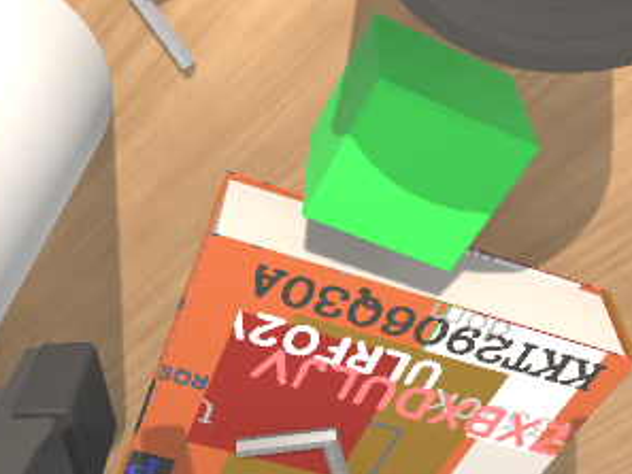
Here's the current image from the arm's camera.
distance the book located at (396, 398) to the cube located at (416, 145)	0.095 meters
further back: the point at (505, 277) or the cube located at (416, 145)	the point at (505, 277)
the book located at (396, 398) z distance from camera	0.228 meters
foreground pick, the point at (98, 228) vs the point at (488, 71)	the point at (488, 71)
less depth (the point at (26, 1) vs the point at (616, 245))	the point at (26, 1)
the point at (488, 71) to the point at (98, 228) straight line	0.125 meters
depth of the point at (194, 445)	0.245 meters
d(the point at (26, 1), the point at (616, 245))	0.178 meters
